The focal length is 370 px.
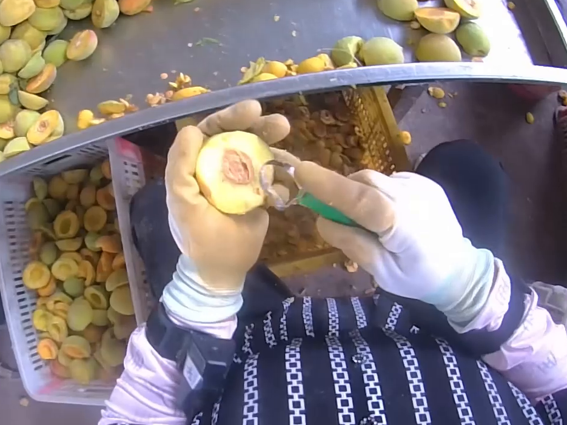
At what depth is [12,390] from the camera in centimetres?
92.9

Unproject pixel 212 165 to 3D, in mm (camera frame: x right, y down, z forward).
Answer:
(-48, -33, 253)

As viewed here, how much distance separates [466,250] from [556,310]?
0.58m

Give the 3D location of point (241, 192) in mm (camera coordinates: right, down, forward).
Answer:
(-30, -14, 266)

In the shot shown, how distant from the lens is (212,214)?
256 millimetres

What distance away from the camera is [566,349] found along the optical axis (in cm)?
24.5

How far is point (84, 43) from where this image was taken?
0.48 m

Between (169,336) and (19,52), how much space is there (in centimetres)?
51.7

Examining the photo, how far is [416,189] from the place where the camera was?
25.2 cm

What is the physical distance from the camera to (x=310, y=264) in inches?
23.25

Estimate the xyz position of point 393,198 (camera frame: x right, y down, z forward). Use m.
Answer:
(0.071, -0.010, 0.233)

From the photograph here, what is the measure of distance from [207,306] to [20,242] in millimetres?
732

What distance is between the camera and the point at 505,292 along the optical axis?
0.24 m

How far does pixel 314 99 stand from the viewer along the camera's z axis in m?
0.89

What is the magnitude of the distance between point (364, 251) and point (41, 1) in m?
0.60

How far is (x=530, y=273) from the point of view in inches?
30.45
